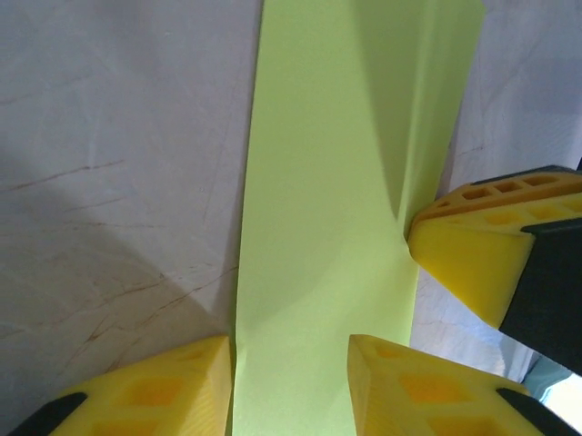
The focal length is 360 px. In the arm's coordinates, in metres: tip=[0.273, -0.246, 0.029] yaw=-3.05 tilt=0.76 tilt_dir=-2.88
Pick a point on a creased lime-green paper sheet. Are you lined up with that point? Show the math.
Creased lime-green paper sheet: pixel (362, 77)
Going straight down, the gripper lands at: (261, 334)
Gap right in the picture ~ 0.035 m
Gap up in the picture ~ 0.068 m
Picture right, in the arm's axes = (cos(yaw), sin(yaw)) = (cos(-3.05), sin(-3.05)) = (-0.996, -0.091)
Picture up, in the arm's axes = (-sin(yaw), cos(yaw)) = (0.091, -0.996)
Move = gap right * picture right + gap up * picture up = 0.035 * (-0.996, -0.091) + 0.068 * (0.091, -0.996) = (-0.029, -0.071) m
Goal = tip + move = (0.273, -0.246) + (-0.029, -0.071) = (0.244, -0.317) m
Distance to move = sqrt((-0.029)**2 + (-0.071)**2) = 0.077 m
Lined up (within 0.02 m)? 0.077 >= 0.02, so no
